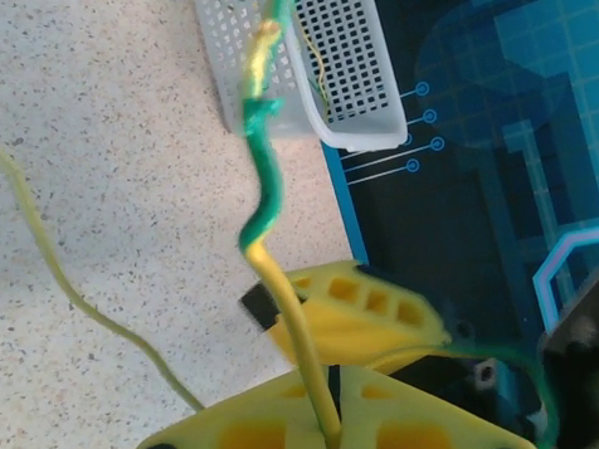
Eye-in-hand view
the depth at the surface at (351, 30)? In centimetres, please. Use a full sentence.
The depth of the surface at (351, 30) is 58.6 cm.
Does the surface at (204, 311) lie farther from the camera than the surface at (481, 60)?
no
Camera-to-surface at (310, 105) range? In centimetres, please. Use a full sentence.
Relative to the camera, the surface at (310, 105) sits at a depth of 36.7 cm.
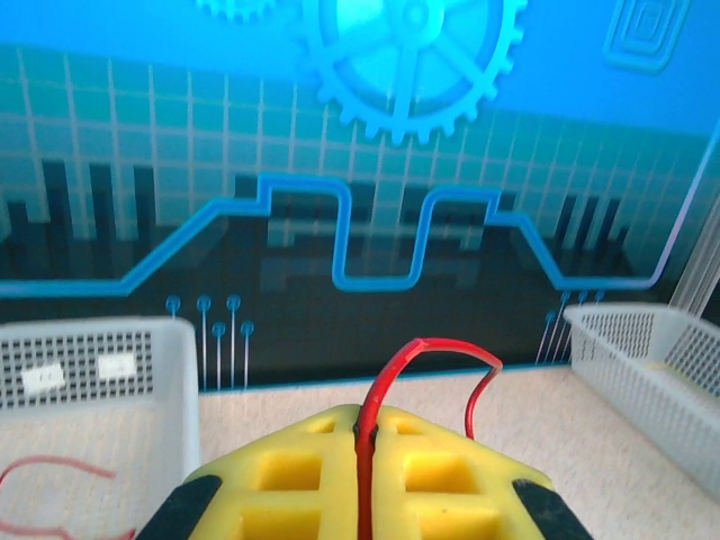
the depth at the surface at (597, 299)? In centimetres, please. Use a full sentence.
The depth of the surface at (597, 299) is 75.8 cm.
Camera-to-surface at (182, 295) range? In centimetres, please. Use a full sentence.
Relative to the camera, the surface at (182, 295) sits at a depth of 54.9 cm.
